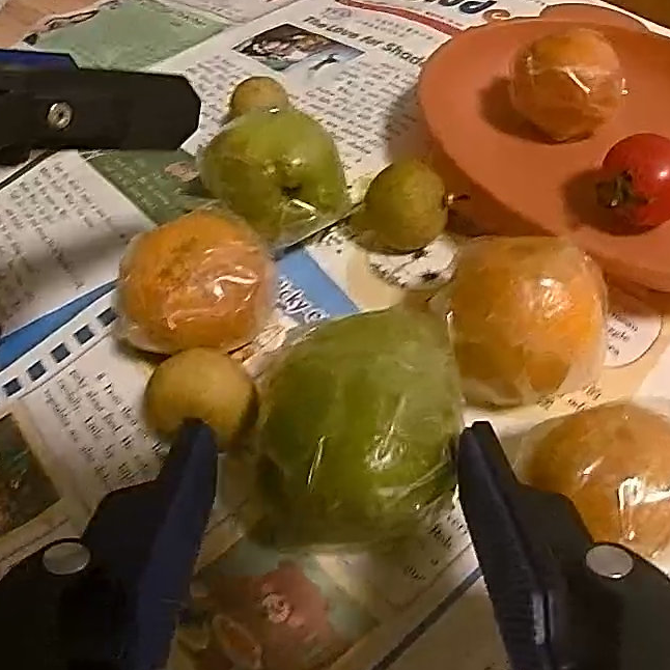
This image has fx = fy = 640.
Suppose a cable pulls the tomato @ (645, 178) and the green fruit @ (363, 403) toward the lens at the same speed. Does the green fruit @ (363, 403) arrive first?
a. no
b. yes
b. yes
If the tomato @ (645, 178) and the green fruit @ (363, 403) swapped places, which one would move leftward in the picture, the tomato @ (645, 178) or the green fruit @ (363, 403)?
a. the green fruit
b. the tomato
b. the tomato
A box must be placed so both the green fruit @ (363, 403) and the tomato @ (645, 178) are to its left in the image. Which one should it sit just beside, the green fruit @ (363, 403) or the tomato @ (645, 178)?
a. the tomato
b. the green fruit
a. the tomato
